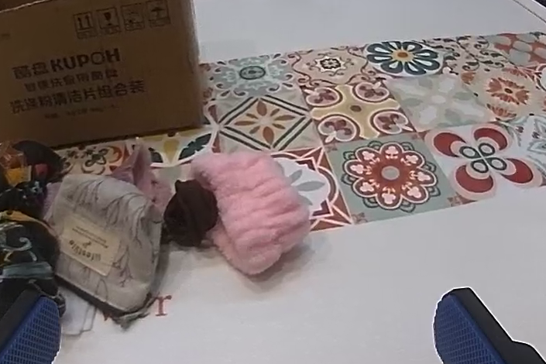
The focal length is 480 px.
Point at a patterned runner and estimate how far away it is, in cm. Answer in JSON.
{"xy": [432, 121], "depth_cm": 43.5}
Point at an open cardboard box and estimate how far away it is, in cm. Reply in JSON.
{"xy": [76, 46], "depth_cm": 38.8}
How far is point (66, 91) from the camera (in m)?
0.414
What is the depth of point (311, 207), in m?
0.362
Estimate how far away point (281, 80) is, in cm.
52.0
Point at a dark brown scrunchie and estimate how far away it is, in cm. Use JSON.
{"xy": [190, 215], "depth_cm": 32.1}
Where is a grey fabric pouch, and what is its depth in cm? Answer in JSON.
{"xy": [108, 240], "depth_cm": 30.9}
